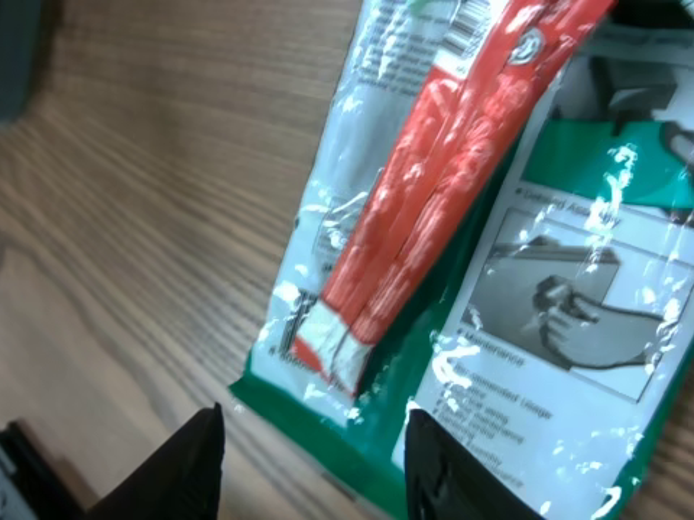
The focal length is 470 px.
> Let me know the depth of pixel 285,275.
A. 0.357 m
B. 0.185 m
B. 0.185 m
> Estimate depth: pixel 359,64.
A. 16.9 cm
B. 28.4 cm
A. 16.9 cm
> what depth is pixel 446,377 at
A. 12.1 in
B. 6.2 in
B. 6.2 in
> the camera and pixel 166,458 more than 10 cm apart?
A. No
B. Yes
A. No
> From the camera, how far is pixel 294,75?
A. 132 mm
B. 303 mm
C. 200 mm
C. 200 mm
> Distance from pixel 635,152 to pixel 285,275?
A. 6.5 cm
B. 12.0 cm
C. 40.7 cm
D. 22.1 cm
B. 12.0 cm
